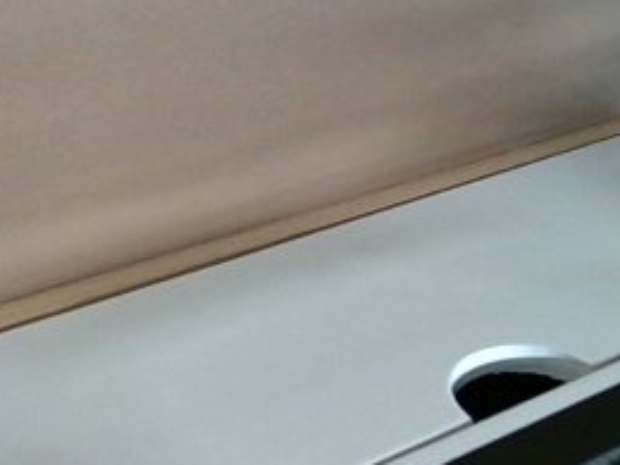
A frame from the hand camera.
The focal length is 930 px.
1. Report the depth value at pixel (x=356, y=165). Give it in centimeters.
34.1 centimeters.
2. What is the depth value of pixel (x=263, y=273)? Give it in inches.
12.0 inches.
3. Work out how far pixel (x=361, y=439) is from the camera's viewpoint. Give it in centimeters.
23.0 centimeters.
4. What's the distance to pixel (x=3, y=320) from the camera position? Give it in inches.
10.6 inches.
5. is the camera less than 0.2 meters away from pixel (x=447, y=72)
Nope.
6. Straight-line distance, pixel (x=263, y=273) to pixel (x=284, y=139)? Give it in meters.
0.046 meters.
